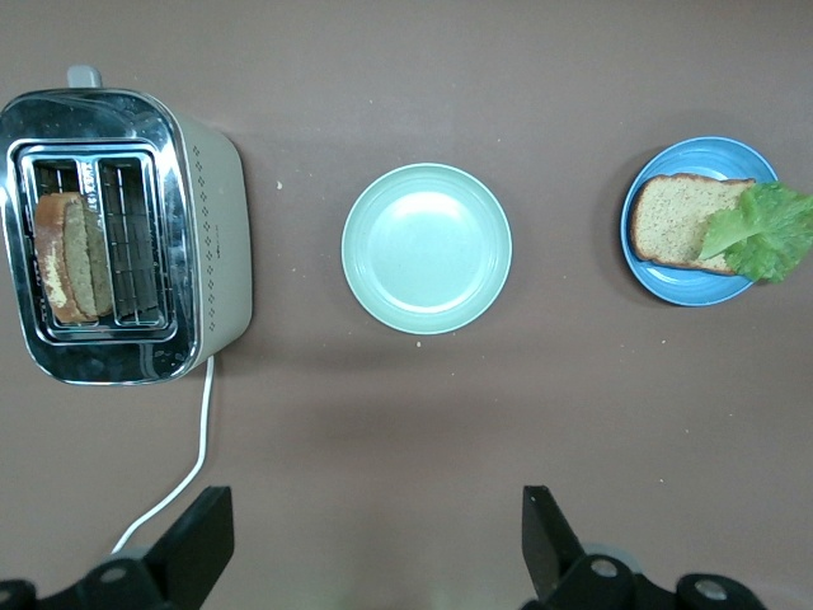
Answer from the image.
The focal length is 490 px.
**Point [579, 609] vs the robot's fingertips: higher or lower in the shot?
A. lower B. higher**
A.

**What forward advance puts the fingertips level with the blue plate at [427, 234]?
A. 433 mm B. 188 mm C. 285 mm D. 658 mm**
A.

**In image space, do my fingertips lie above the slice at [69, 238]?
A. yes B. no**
B.

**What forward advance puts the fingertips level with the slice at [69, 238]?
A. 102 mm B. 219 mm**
B.

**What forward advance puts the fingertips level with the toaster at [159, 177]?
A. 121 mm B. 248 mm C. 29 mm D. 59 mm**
B.

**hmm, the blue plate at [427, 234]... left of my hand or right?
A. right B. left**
A.

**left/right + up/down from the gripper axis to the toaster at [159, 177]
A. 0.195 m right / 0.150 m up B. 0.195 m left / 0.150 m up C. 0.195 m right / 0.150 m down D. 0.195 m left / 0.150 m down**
B.

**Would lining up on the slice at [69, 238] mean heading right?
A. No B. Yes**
A.

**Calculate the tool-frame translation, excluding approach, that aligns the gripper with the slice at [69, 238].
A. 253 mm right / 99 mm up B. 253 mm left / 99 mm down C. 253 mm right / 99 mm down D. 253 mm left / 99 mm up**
D.

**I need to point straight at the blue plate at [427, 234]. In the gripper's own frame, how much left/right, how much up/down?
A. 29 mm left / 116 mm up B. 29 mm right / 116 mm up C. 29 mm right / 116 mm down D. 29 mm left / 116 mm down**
B.

